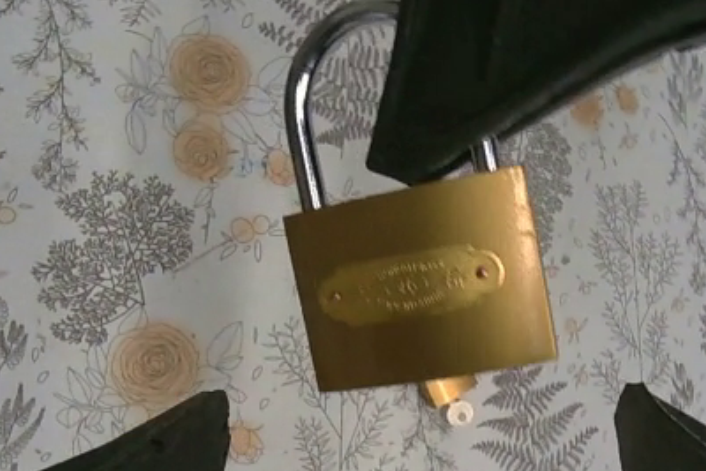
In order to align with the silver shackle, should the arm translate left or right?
left
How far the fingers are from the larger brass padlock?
37 millimetres
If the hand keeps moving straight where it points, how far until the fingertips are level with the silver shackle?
84 millimetres
